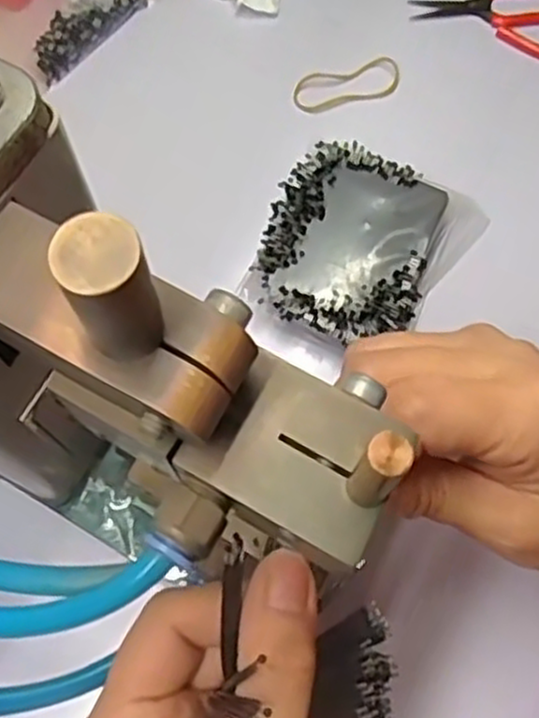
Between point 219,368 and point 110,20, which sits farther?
point 110,20

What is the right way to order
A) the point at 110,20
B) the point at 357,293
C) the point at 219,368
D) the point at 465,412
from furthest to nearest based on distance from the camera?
the point at 110,20 → the point at 357,293 → the point at 465,412 → the point at 219,368

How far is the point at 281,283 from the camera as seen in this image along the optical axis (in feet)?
1.034

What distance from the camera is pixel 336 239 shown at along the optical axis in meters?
0.322

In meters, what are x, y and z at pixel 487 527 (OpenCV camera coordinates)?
(0.065, 0.050, 0.230)

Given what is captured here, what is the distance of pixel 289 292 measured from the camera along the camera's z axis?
0.314 m

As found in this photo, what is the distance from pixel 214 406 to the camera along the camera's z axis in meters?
0.139

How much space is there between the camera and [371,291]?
0.310 meters

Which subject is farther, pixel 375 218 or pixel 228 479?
pixel 375 218

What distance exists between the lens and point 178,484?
0.152 metres

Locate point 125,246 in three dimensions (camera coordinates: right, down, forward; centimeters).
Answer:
(-2.1, -1.7, 11.0)

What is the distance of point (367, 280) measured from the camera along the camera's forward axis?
316mm

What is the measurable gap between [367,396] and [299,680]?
84 millimetres

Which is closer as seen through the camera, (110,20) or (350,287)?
(350,287)

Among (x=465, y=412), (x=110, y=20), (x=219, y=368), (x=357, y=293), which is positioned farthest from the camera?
(x=110, y=20)

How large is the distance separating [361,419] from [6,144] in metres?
0.087

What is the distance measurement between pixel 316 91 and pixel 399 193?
81 millimetres

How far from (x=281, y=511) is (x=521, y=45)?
32.9cm

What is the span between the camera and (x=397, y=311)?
12.10 inches

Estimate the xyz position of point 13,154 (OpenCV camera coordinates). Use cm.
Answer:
(-4.9, -3.9, 13.8)

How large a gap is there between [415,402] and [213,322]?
3.45 inches

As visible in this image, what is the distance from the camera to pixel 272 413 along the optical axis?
0.508ft

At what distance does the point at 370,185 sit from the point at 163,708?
0.723 feet
